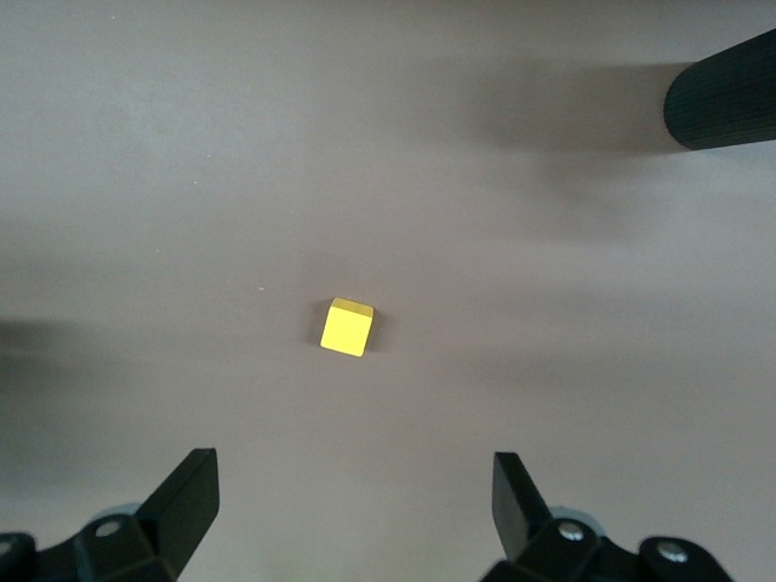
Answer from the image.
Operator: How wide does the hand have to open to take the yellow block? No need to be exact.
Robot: Approximately 5 cm
